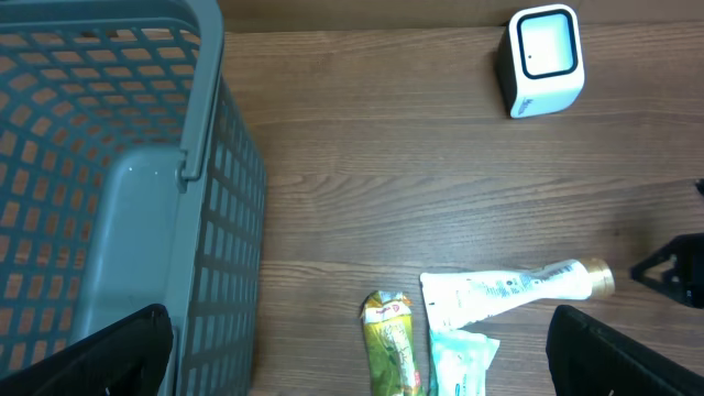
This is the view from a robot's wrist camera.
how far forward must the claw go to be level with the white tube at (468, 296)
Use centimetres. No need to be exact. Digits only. 27
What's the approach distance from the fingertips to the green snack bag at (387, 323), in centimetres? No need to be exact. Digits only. 24
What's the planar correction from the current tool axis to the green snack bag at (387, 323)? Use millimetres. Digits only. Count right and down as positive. [+40, +245]
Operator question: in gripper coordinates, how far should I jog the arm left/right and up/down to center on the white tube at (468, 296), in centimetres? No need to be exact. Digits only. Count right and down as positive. [+14, +23]
